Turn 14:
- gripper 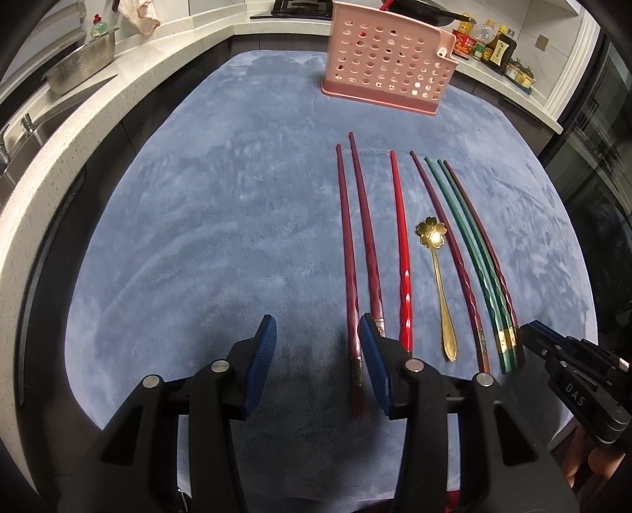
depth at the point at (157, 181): 197 mm
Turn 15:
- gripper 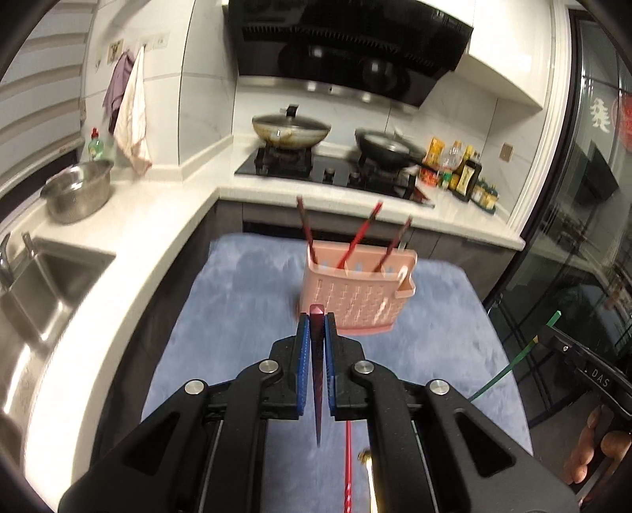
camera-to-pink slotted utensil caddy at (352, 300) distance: 366 mm
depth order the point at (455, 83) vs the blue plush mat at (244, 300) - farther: the point at (455, 83)
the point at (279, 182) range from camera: 766 mm
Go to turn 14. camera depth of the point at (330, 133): 245 mm
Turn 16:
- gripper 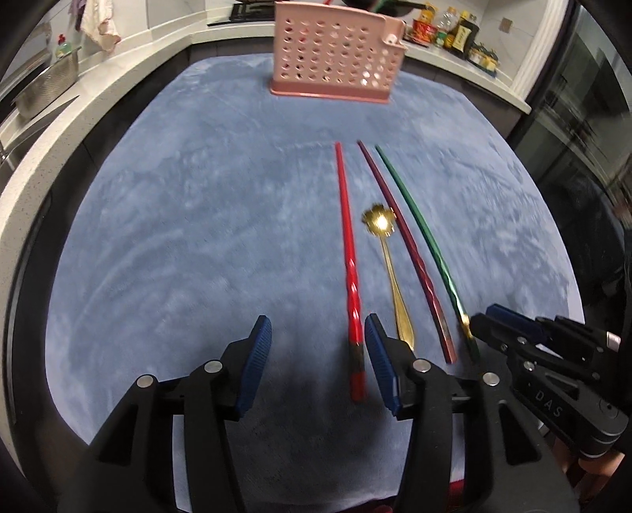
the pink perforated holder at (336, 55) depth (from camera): 236 mm
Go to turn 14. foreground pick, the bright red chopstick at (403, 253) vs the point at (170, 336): the point at (170, 336)
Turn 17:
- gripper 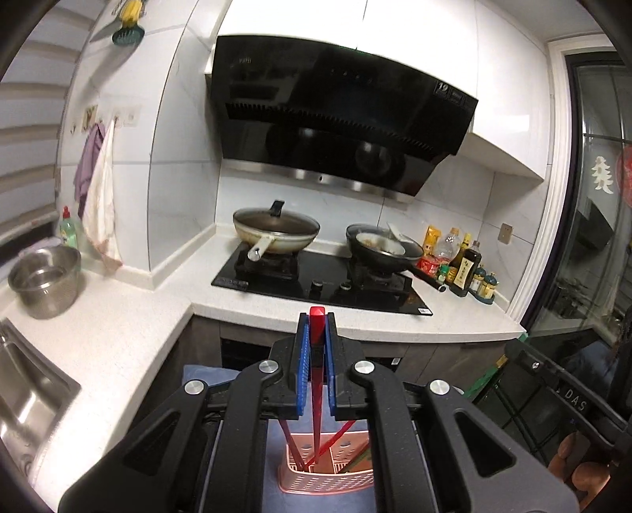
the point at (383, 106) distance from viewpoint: 649 mm
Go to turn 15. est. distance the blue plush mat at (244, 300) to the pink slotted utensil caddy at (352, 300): 203 mm
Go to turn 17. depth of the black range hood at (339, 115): 687 mm
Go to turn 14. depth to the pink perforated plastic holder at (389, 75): 252 mm
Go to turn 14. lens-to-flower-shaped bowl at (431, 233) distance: 190 mm
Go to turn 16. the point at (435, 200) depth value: 227 mm
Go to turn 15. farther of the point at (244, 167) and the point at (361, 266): the point at (244, 167)
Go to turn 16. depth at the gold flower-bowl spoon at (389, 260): 187 mm
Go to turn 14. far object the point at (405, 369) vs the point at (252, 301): the point at (252, 301)
